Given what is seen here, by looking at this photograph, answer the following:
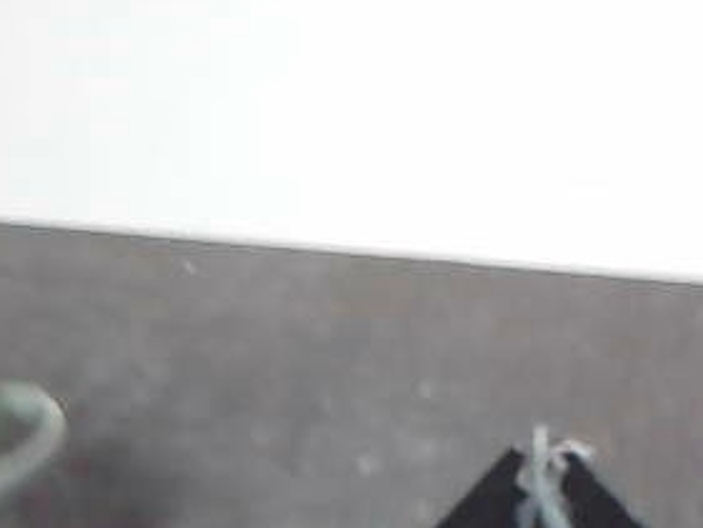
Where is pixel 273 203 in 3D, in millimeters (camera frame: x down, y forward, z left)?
(-45, 864, 57)

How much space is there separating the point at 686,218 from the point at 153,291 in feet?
1.238

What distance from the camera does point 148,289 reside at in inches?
32.31

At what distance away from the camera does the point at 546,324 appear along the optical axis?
756mm

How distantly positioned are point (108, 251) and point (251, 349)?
18.7 centimetres

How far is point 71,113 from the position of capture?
87.0 cm

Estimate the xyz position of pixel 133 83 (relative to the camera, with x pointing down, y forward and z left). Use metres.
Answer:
(-0.129, 0.845, 0.152)

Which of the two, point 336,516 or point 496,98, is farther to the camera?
point 496,98

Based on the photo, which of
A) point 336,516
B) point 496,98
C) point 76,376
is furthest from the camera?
point 496,98

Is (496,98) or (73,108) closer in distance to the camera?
(496,98)

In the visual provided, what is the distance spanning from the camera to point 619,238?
806 millimetres

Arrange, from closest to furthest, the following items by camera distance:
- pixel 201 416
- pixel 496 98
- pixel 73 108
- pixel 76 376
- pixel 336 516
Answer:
1. pixel 336 516
2. pixel 201 416
3. pixel 76 376
4. pixel 496 98
5. pixel 73 108

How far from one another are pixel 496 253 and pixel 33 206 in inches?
13.99

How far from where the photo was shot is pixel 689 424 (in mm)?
641

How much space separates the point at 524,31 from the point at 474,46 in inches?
1.43

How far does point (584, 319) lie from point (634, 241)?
0.083 metres

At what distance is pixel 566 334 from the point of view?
0.744 metres

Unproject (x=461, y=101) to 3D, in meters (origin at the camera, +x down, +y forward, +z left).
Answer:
(-0.114, 0.787, -0.076)

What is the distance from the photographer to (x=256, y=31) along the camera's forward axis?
80.1 centimetres

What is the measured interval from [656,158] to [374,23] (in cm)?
21.6

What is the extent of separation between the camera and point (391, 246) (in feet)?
2.809

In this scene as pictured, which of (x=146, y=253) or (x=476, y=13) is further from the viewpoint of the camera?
(x=146, y=253)

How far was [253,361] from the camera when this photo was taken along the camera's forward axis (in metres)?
0.726
